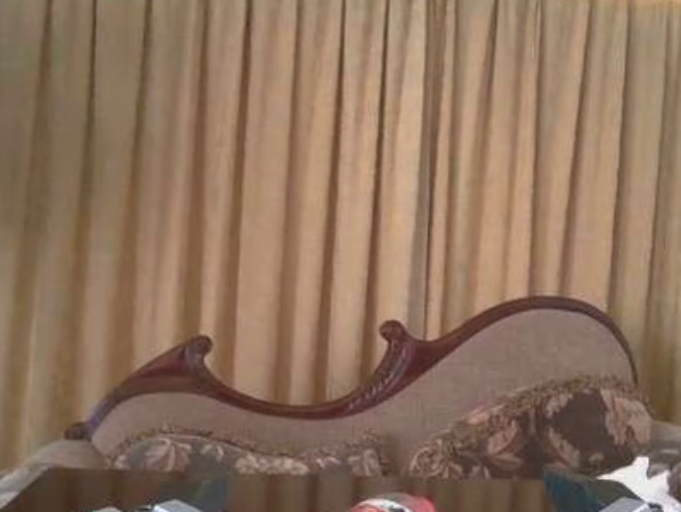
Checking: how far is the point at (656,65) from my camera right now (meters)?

2.83

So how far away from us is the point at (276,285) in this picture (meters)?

2.49

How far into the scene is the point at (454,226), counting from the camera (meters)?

2.64

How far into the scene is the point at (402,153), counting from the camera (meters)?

2.57

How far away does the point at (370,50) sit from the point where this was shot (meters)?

2.60

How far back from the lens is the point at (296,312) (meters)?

2.50

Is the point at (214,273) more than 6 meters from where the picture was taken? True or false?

False

